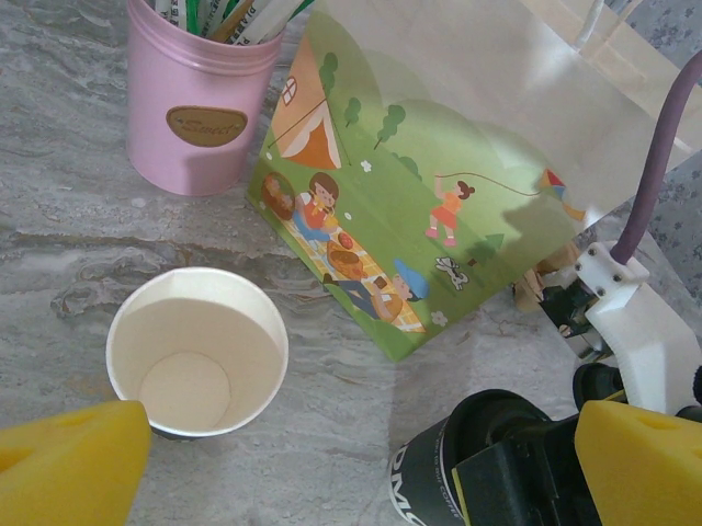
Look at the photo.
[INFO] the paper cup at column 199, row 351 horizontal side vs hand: left
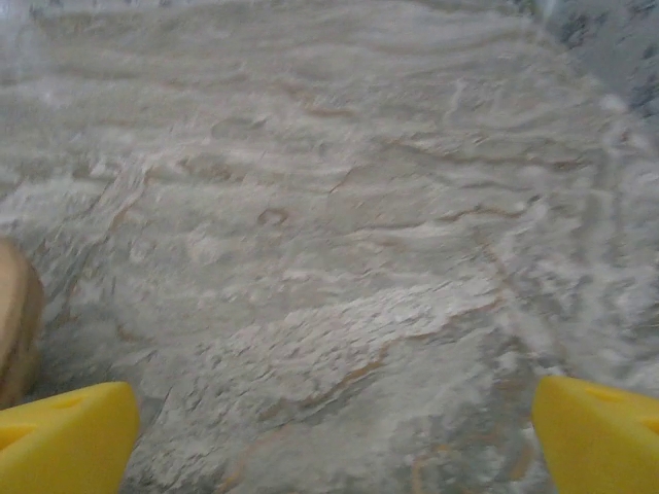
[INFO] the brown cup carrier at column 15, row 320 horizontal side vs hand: left
